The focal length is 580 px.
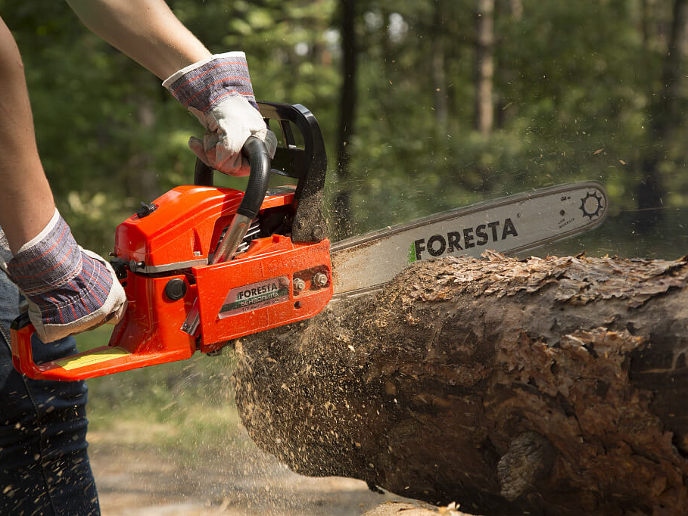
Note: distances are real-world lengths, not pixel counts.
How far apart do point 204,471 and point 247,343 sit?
113 centimetres

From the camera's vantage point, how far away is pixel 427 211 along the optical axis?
6.82 m

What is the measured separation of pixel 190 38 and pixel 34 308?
821 millimetres

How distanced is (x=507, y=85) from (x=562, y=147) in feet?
4.31

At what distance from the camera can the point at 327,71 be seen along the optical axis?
778 cm

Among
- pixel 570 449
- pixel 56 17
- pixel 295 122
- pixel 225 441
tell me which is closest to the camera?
pixel 570 449

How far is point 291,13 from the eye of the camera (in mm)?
6485

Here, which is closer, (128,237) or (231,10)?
(128,237)

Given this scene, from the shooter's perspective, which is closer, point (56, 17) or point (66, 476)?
point (66, 476)

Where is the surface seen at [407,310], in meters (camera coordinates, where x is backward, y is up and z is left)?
(-1.77, -0.16, -0.19)

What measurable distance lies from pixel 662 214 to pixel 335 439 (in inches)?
270

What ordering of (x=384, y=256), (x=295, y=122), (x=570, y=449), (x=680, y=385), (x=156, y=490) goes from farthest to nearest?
(x=156, y=490)
(x=384, y=256)
(x=295, y=122)
(x=570, y=449)
(x=680, y=385)

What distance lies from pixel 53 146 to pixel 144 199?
1.58 meters

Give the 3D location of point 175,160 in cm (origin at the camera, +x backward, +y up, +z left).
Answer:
(-653, 111, 191)

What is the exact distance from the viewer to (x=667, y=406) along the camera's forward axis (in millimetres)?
1287

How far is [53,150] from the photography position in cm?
629

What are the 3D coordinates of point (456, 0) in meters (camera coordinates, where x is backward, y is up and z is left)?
(-9.06, 4.00, -1.75)

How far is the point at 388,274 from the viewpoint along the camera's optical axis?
2.14m

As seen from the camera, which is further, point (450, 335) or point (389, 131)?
point (389, 131)

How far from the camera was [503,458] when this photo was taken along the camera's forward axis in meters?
1.51

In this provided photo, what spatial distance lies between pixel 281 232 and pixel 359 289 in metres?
0.42

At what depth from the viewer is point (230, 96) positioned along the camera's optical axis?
1625 millimetres

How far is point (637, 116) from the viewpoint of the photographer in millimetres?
9132
